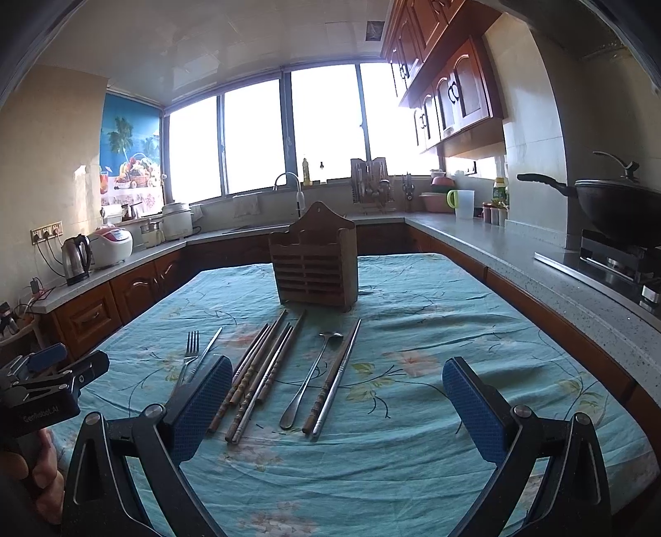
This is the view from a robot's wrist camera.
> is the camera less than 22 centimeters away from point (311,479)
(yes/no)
Yes.
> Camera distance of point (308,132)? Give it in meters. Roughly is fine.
1.91 meters or so.
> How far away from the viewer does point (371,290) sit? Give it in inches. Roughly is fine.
20 inches or so.
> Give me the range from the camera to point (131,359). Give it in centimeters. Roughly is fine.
30 centimeters or so.
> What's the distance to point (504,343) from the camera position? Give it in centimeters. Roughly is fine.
Point (504,343) sits about 28 centimeters away.
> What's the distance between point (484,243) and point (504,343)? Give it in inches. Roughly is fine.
I get 17 inches.
